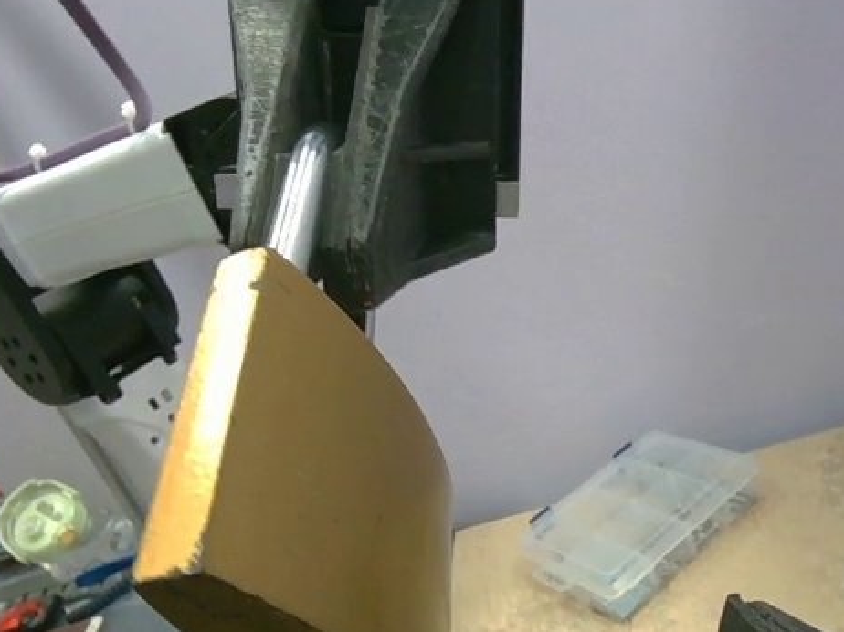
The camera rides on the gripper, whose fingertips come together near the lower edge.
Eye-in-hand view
**Question:** The brass padlock at pixel 293,567 sits on which side of the fingers, left or right?
**Answer:** Left

**Question:** The brass padlock at pixel 293,567 is how far from the camera? [inches]
**Answer:** Approximately 3.7 in

